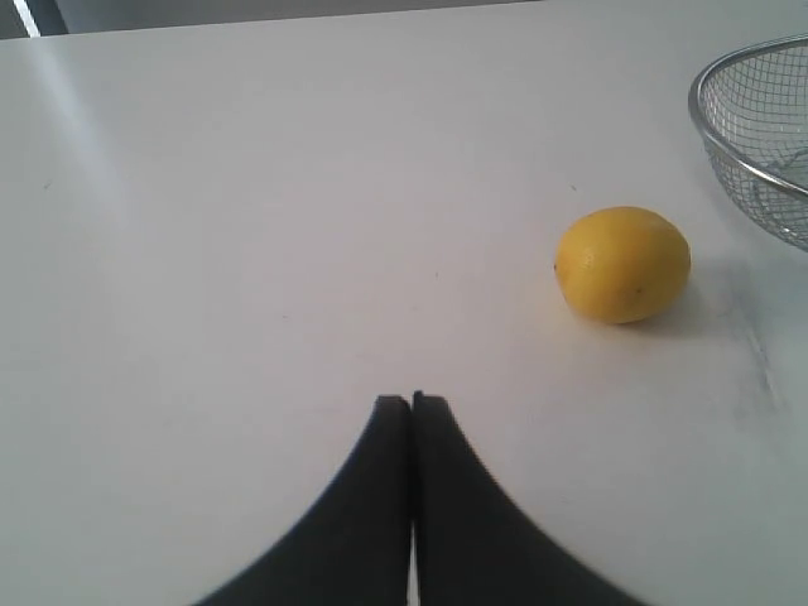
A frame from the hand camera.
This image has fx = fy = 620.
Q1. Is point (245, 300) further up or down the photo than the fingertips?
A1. up

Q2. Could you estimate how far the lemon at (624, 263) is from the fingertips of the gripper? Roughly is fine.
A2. 185 millimetres

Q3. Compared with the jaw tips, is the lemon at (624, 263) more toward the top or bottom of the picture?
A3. top

